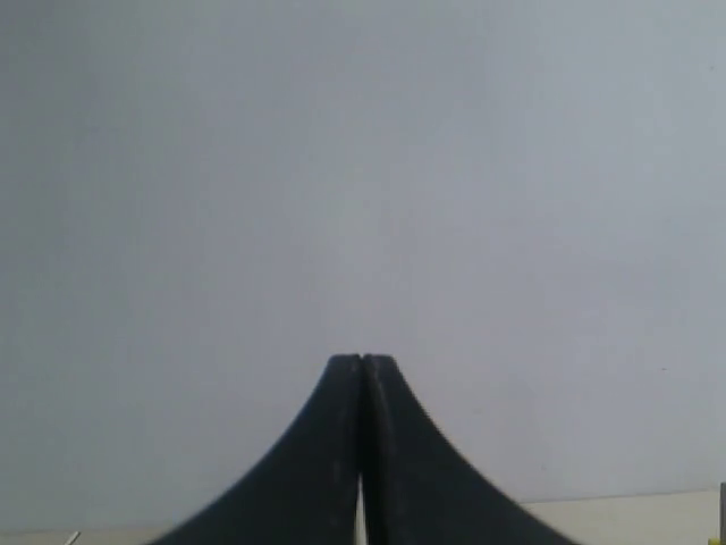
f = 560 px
The camera is separated from point (331, 181) by 66 centimeters.
The camera is separated from point (617, 450) by 72 centimeters.
The camera is separated from point (312, 136) by 65 centimeters.
The camera is separated from point (455, 65) by 64 centimeters.
